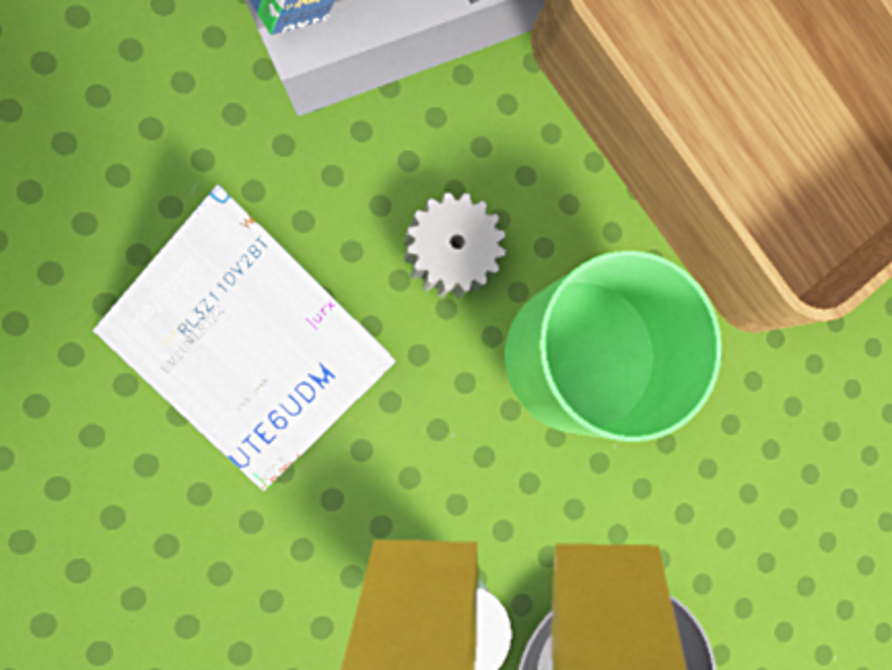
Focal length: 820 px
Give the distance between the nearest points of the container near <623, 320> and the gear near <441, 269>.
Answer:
17 millimeters
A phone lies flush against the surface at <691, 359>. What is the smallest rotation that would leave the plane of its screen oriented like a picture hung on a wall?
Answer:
1°
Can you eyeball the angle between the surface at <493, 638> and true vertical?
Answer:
90°
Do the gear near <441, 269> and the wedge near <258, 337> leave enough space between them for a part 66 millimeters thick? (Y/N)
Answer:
N
